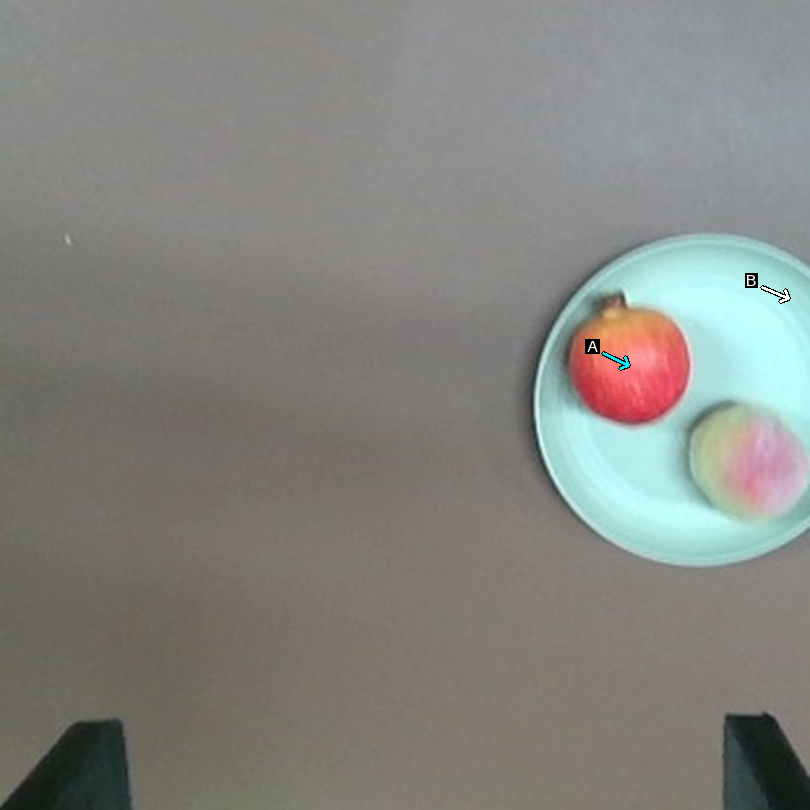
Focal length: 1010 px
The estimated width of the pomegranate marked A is 7.5 cm.
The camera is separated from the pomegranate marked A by 61.9 cm.
